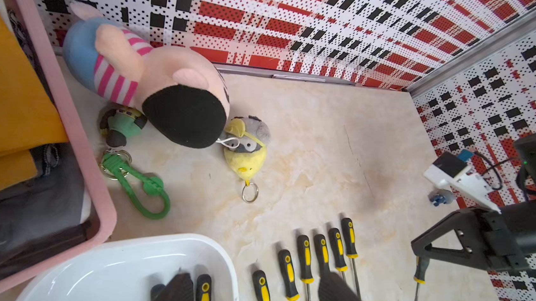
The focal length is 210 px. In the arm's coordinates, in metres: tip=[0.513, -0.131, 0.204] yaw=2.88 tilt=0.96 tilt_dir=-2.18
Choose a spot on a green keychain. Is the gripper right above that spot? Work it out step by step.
Green keychain: at (112, 163)
Where the gripper would land: (183, 270)
Error right in the picture ~ -0.093 m
Error up in the picture ~ 0.104 m
Picture right, in the arm's axes = (cos(yaw), sin(yaw)) = (cos(2.88), sin(2.88)) = (-0.966, 0.259)
Picture up, in the arm's axes = (-sin(yaw), cos(yaw)) = (-0.259, -0.966)
Move = error right * picture right + error up * picture up = -0.093 * (-0.966, 0.259) + 0.104 * (-0.259, -0.966) = (0.063, -0.125) m
Goal = tip + move = (0.513, -0.131) + (0.063, -0.125) = (0.576, -0.256) m
Length of the move = sqrt(0.063**2 + (-0.125)**2) = 0.140 m
Lined up (within 0.02 m)? 0.140 >= 0.02, so no
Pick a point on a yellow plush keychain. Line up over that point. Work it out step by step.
Yellow plush keychain: at (246, 136)
Where the gripper would land: (183, 270)
Error right in the picture ~ 0.053 m
Error up in the picture ~ 0.152 m
Picture right, in the arm's axes = (cos(yaw), sin(yaw)) = (cos(2.88), sin(2.88)) = (-0.966, 0.259)
Picture up, in the arm's axes = (-sin(yaw), cos(yaw)) = (-0.259, -0.966)
Move = error right * picture right + error up * picture up = 0.053 * (-0.966, 0.259) + 0.152 * (-0.259, -0.966) = (-0.091, -0.133) m
Goal = tip + move = (0.513, -0.131) + (-0.091, -0.133) = (0.422, -0.264) m
Length of the move = sqrt((-0.091)**2 + (-0.133)**2) = 0.161 m
Lined up to begin with (within 0.02 m)? 0.161 >= 0.02, so no
